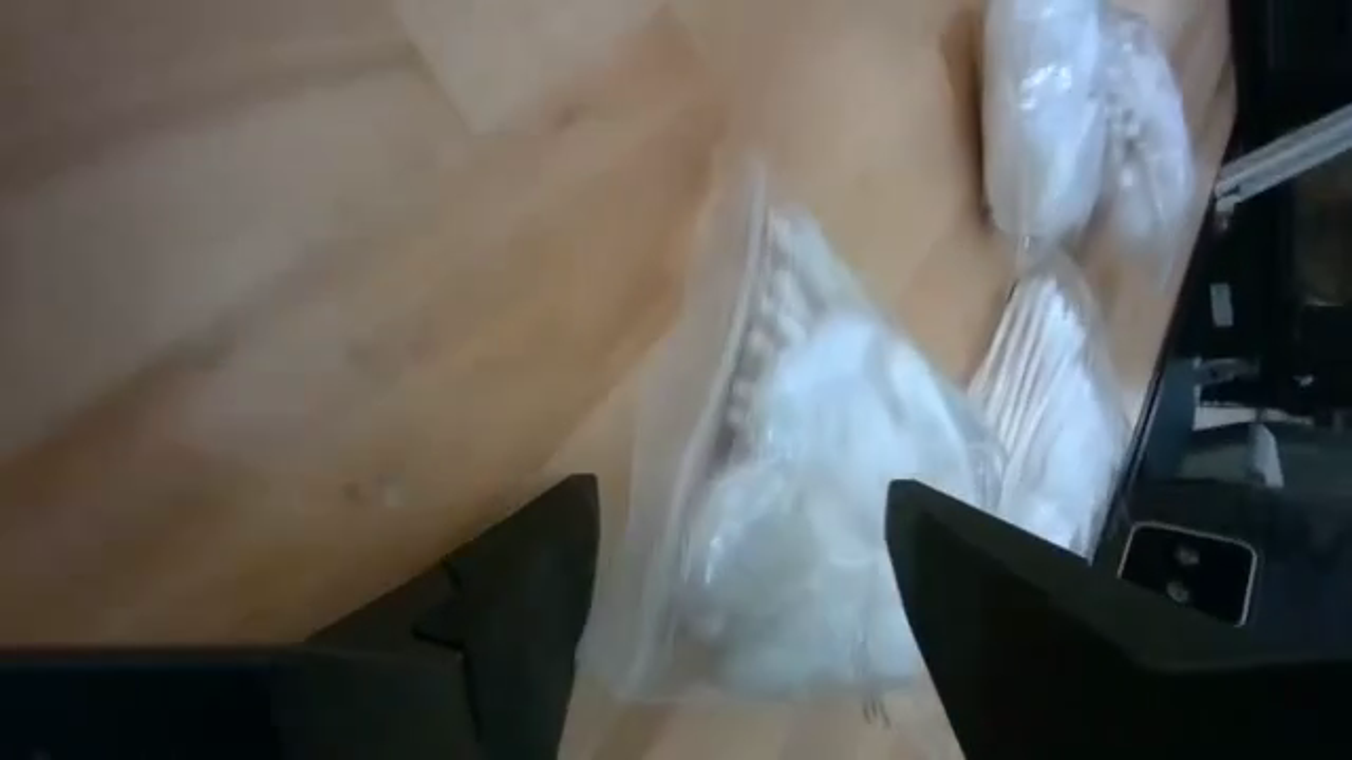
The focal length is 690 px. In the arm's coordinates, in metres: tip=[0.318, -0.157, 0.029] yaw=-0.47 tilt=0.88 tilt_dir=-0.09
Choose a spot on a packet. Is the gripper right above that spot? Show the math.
Packet: pixel (833, 507)
Spot straight below the gripper: (714, 500)
Error right in the picture ≈ 0.025 m
Error up in the picture ≈ -0.004 m
Picture right, in the arm's axes = (cos(yaw), sin(yaw)) = (cos(-0.47), sin(-0.47)) = (0.892, -0.453)
Picture up, in the arm's axes = (-sin(yaw), cos(yaw)) = (0.453, 0.892)
Move = error right × picture right + error up × picture up = 0.025 × (0.892, -0.453) + (-0.004) × (0.453, 0.892) = (0.020, -0.015) m
Target = tip + move = (0.318, -0.157) + (0.020, -0.015) = (0.338, -0.172) m
Distance to move = √(0.020² + (-0.015)²) = 0.025 m
Lined up (within 0.02 m)? 0.025 ≥ 0.02, so no
